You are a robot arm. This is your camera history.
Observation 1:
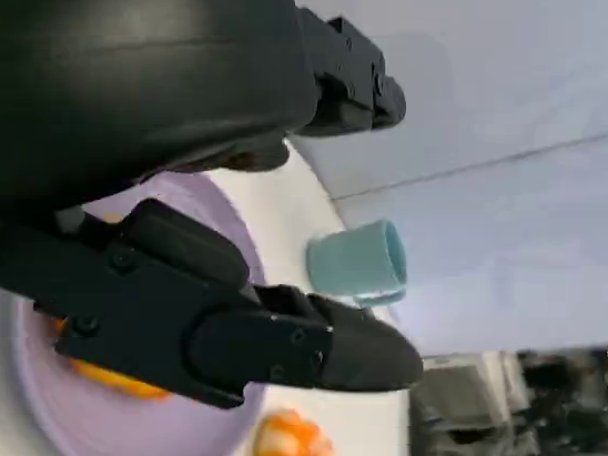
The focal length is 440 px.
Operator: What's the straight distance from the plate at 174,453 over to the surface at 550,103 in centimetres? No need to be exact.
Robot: around 47 centimeters
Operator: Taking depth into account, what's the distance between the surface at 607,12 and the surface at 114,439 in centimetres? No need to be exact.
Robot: around 51 centimeters
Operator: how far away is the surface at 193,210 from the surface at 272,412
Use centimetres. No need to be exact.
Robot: around 19 centimeters
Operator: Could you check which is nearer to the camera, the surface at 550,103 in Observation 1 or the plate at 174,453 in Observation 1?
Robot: the plate at 174,453 in Observation 1
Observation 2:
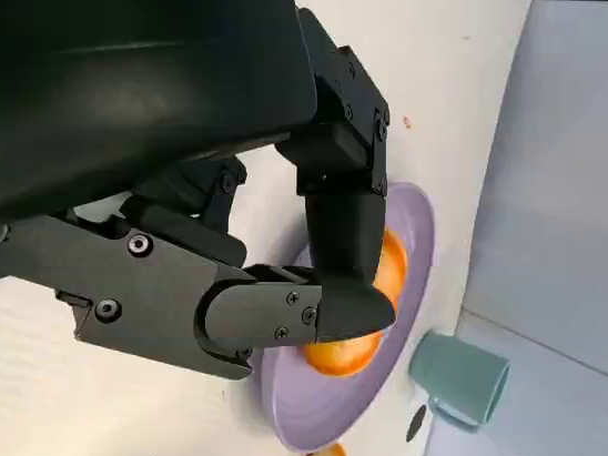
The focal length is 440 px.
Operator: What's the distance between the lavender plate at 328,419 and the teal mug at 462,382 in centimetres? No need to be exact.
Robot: around 21 centimeters
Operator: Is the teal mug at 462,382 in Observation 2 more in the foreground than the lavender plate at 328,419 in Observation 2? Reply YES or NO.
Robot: NO
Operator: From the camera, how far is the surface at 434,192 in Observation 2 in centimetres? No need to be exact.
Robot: around 40 centimeters
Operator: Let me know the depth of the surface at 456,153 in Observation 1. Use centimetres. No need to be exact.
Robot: around 51 centimeters
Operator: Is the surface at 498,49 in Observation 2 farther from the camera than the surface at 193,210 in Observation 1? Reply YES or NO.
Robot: YES
